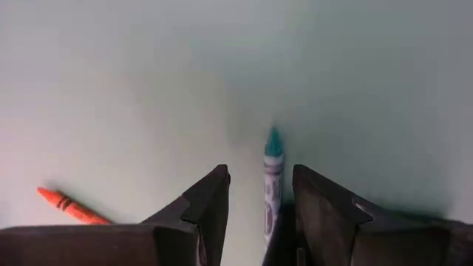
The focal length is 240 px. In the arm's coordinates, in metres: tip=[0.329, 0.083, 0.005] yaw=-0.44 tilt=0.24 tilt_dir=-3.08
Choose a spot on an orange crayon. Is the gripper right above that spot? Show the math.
Orange crayon: pixel (69, 205)
Going straight down, the gripper lands at: (267, 148)
Error right in the image: about -0.166 m
Error up in the image: about -0.079 m
Image right, in the arm's axes = (cos(yaw), sin(yaw)) = (cos(-0.44), sin(-0.44)) = (0.905, -0.426)
Image up, in the arm's axes = (-sin(yaw), cos(yaw)) = (0.426, 0.905)
Move = error right * image right + error up * image up = -0.166 * (0.905, -0.426) + (-0.079) * (0.426, 0.905) = (-0.184, -0.001) m
Target = tip + move = (0.329, 0.083) + (-0.184, -0.001) = (0.145, 0.082) m
Distance to move = sqrt((-0.184)^2 + (-0.001)^2) = 0.184 m
Lined up (within 0.02 m)? 0.184 >= 0.02, so no
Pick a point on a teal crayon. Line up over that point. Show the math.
Teal crayon: pixel (273, 181)
Going straight down, the gripper lands at: (267, 148)
Error right in the image: about 0.004 m
Error up in the image: about -0.022 m
Image right, in the arm's axes = (cos(yaw), sin(yaw)) = (cos(-0.44), sin(-0.44)) = (0.905, -0.426)
Image up, in the arm's axes = (-sin(yaw), cos(yaw)) = (0.426, 0.905)
Move = error right * image right + error up * image up = 0.004 * (0.905, -0.426) + (-0.022) * (0.426, 0.905) = (-0.006, -0.022) m
Target = tip + move = (0.329, 0.083) + (-0.006, -0.022) = (0.323, 0.061) m
Distance to move = sqrt((-0.006)^2 + (-0.022)^2) = 0.023 m
Lined up already (within 0.02 m)? 0.023 >= 0.02, so no
